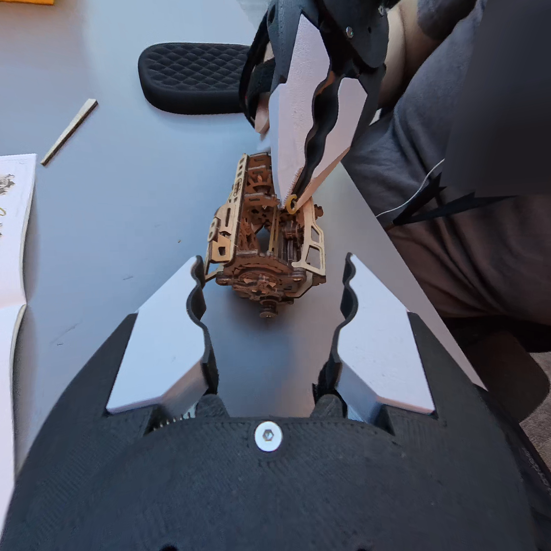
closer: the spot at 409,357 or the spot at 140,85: the spot at 409,357
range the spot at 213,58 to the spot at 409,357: 39.9 cm
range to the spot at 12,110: 23.2 cm
